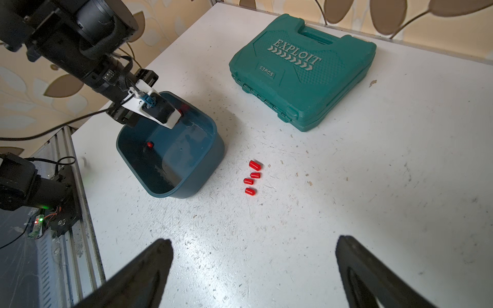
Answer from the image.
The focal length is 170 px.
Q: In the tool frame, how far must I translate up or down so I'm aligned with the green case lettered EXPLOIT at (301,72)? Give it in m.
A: Up by 0.067 m.
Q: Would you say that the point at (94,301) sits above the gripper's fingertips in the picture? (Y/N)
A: N.
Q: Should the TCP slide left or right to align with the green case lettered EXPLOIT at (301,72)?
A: Right.
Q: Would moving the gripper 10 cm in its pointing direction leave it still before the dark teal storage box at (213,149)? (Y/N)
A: Y.
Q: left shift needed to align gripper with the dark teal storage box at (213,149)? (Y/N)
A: Y.
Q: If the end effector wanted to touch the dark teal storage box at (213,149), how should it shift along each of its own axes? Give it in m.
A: Left by 0.068 m, down by 0.049 m and forward by 0.218 m.
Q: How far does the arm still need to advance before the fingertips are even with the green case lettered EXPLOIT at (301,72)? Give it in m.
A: About 0.285 m.
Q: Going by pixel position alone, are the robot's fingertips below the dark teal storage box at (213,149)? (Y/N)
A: Y.
